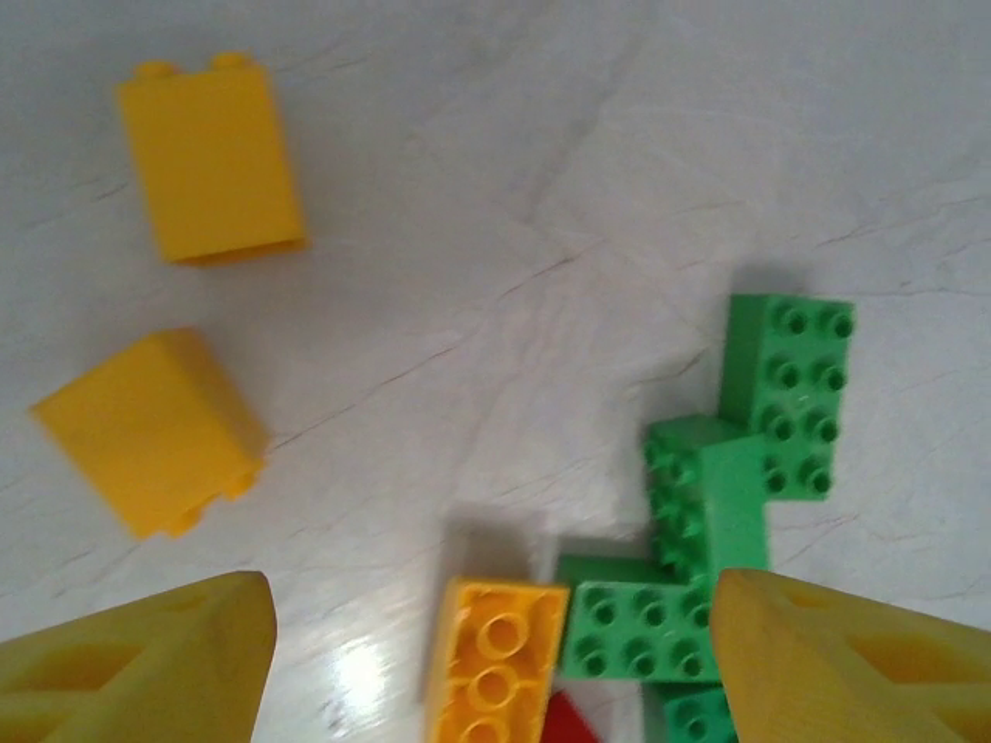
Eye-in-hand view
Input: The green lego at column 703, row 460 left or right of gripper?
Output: right
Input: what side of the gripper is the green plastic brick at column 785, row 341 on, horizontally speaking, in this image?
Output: right
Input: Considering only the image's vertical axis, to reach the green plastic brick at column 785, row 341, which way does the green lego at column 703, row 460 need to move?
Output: up
